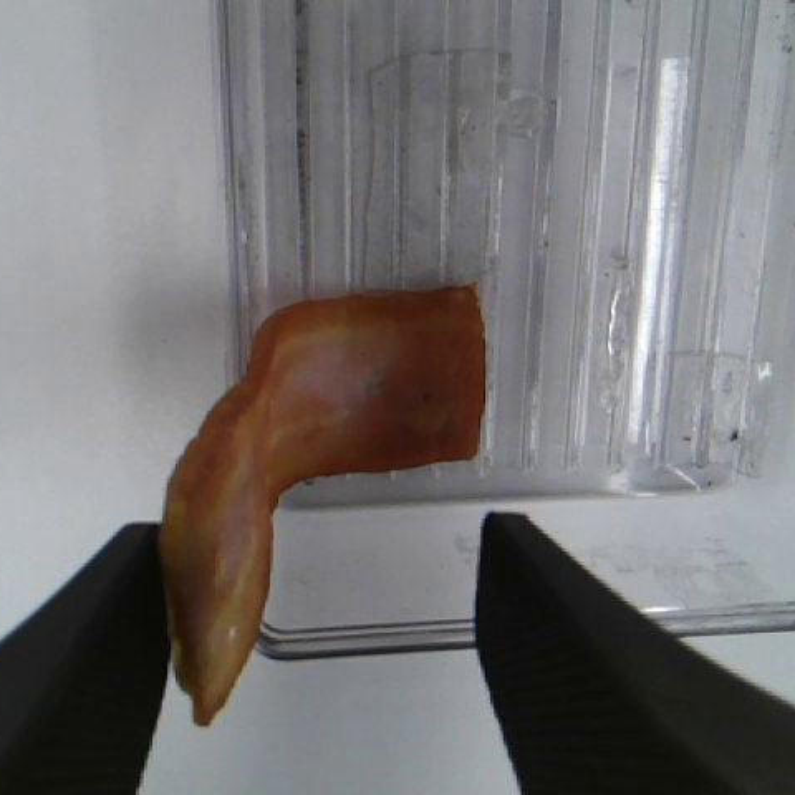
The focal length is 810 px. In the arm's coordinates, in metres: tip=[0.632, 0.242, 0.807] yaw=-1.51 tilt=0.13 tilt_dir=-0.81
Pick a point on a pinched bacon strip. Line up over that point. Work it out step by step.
Pinched bacon strip: at (361, 381)
Where the gripper would land: (283, 423)
Error right in the image ~ 0.018 m
Error up in the image ~ 0.007 m
Image right, in the arm's axes = (cos(yaw), sin(yaw)) = (cos(-1.51), sin(-1.51)) = (0.061, -0.998)
Image up, in the arm's axes = (-sin(yaw), cos(yaw)) = (0.998, 0.061)
Move = error right * image right + error up * image up = 0.018 * (0.061, -0.998) + 0.007 * (0.998, 0.061) = (0.008, -0.018) m
Target = tip + move = (0.632, 0.242) + (0.008, -0.018) = (0.640, 0.224) m
Distance to move = sqrt(0.008**2 + (-0.018)**2) = 0.01970 m
Already lined up (within 0.02 m)? 0.01970 < 0.02, so yes
